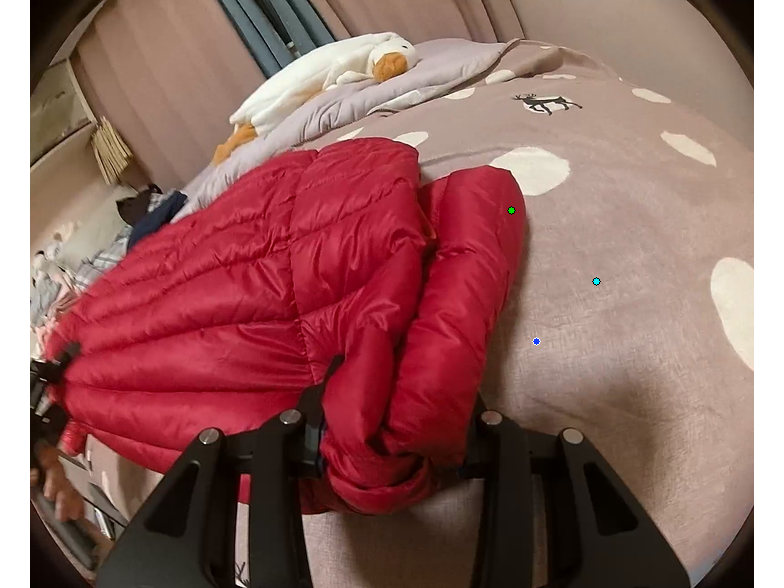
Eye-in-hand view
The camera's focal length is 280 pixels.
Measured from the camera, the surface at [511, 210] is 0.115 metres away.
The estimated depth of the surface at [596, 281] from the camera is 0.107 metres.
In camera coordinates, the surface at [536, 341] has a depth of 0.106 metres.
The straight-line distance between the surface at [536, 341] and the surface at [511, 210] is 0.060 metres.
